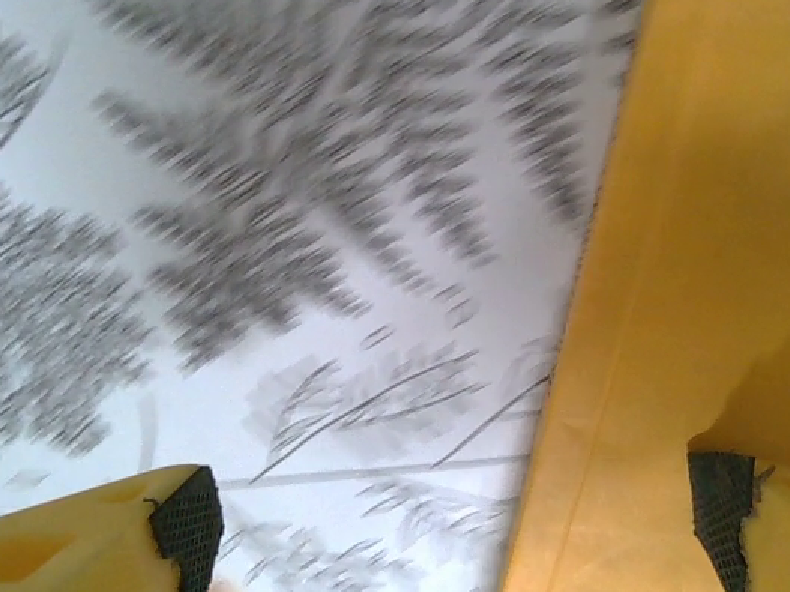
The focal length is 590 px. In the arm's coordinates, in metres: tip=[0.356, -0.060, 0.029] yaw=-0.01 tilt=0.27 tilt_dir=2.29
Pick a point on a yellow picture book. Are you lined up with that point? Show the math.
Yellow picture book: pixel (751, 314)
Spot straight below the gripper: (477, 430)
Gap right in the image ≈ 0.046 m
Gap up in the image ≈ 0.025 m
Image right, in the arm's axes = (cos(yaw), sin(yaw)) = (cos(-0.01), sin(-0.01)) = (1.000, -0.010)
Image up, in the arm's axes = (-sin(yaw), cos(yaw)) = (0.010, 1.000)
Move = gap right * image right + gap up * image up = 0.046 * (1.000, -0.010) + 0.025 * (0.010, 1.000) = (0.046, 0.025) m
Goal = tip + move = (0.356, -0.060) + (0.046, 0.025) = (0.402, -0.035) m
Length of the move = sqrt(0.046^2 + 0.025^2) = 0.052 m
Lined up (within 0.02 m)? 0.052 >= 0.02, so no
